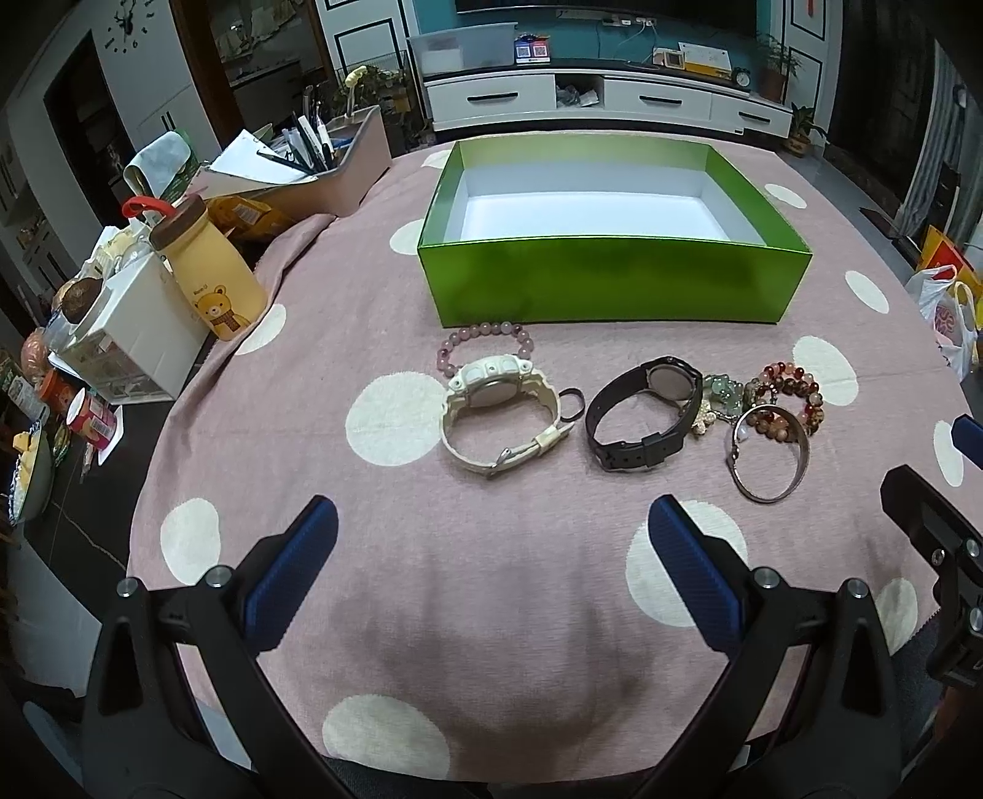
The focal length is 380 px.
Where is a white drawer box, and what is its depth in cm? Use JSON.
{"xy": [657, 101], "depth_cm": 132.8}
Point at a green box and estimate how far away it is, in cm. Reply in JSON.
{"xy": [537, 225], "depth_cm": 33.6}
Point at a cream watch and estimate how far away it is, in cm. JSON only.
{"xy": [489, 381], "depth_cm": 20.2}
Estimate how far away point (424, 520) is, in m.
0.198
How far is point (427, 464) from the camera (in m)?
0.217
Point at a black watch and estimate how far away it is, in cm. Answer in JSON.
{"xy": [670, 378], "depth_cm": 20.2}
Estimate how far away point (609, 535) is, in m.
0.181
